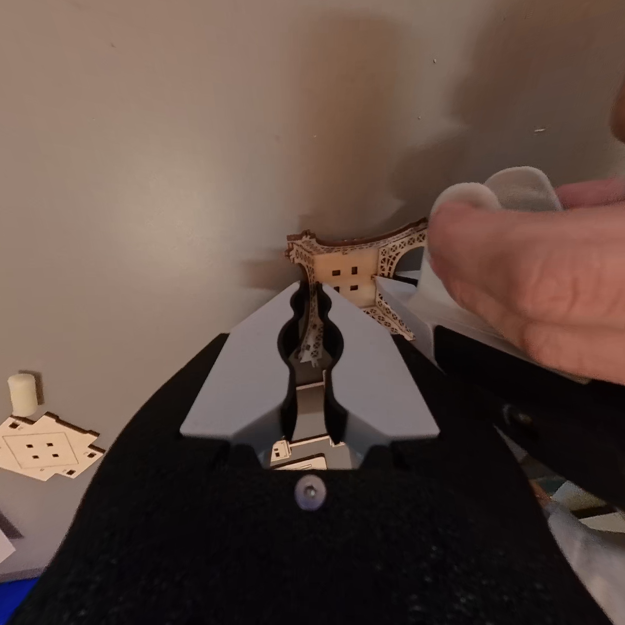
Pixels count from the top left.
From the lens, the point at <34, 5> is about 8.8 cm away.
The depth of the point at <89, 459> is 18.1 cm.
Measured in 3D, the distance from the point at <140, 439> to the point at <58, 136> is 12.4 cm.
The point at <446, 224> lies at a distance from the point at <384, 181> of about 6.8 cm.
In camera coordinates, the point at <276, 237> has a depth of 13.8 cm.
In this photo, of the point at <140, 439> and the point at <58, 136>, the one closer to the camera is the point at <140, 439>.
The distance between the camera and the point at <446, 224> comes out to 7.9 cm.
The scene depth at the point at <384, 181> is 13.4 cm.
